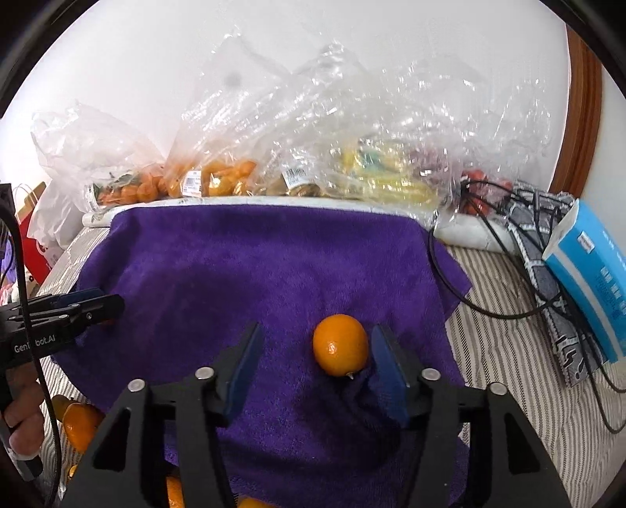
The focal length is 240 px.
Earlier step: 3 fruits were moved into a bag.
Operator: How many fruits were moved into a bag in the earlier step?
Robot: 3 fruits
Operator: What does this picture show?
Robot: It shows a gripper's open jaws around a small orange fruit on a purple cloth, with plastic bags of produce behind it.
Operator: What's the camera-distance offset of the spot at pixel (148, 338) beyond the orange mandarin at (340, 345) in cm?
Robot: 3.0 cm, approximately.
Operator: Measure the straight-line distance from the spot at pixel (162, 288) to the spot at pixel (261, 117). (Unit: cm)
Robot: Looks like 23.4 cm.
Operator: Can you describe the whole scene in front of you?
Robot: My two dark gripper jaws reach over a purple cloth with a small orange fruit lying on it, and more orange fruits sit near the lower left. Clear plastic bags of produce are lined up behind the cloth, with black cables and a blue and white package on the right. At the left edge, a hand is next to a black device, and striped fabric shows around the purple cloth.
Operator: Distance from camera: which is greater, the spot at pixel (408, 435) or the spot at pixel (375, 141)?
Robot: That's the spot at pixel (375, 141).
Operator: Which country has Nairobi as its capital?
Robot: Kenya
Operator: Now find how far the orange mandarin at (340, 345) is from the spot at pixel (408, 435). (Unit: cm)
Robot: About 6.3 cm apart.
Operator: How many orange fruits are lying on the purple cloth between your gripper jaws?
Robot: Just one
